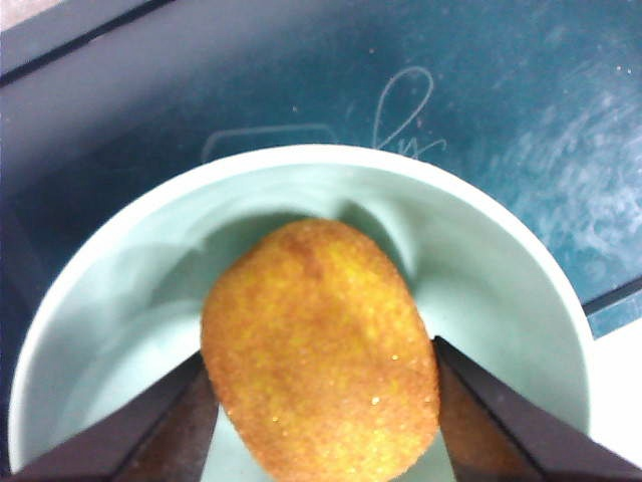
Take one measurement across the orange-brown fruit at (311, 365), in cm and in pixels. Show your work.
Physical size ~ 4.8 cm
Edge pixels: (225, 409), (417, 312)
Size in the image = sqrt((417 - 225)**2 + (409 - 312)**2) = 215 px
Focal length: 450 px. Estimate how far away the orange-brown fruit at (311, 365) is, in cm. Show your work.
Depth = focal length * physical size / size in the image = 450 * 4.8 / 215 = 10.0 cm
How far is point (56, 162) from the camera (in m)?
0.138
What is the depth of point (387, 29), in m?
0.137
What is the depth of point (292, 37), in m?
0.136
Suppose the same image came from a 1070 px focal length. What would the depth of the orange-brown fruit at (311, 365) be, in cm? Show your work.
Depth = focal length * physical size / size in the image = 1070 * 4.8 / 215 = 23.9 cm
